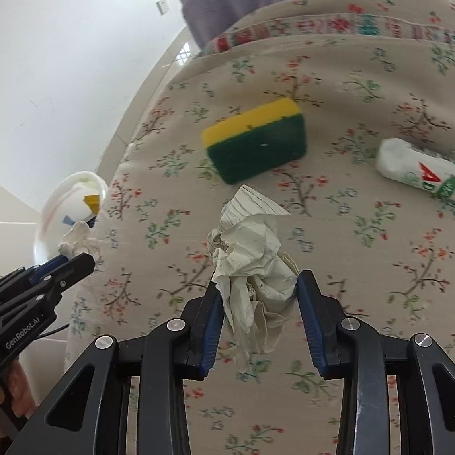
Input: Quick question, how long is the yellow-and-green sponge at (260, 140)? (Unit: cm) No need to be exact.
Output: 8 centimetres
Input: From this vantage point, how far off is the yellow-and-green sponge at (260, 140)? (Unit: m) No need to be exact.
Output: 0.20 metres
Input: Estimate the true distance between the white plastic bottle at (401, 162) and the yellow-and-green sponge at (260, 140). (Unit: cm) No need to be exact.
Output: 12 centimetres
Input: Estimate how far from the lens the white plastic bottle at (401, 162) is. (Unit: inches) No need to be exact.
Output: 8 inches
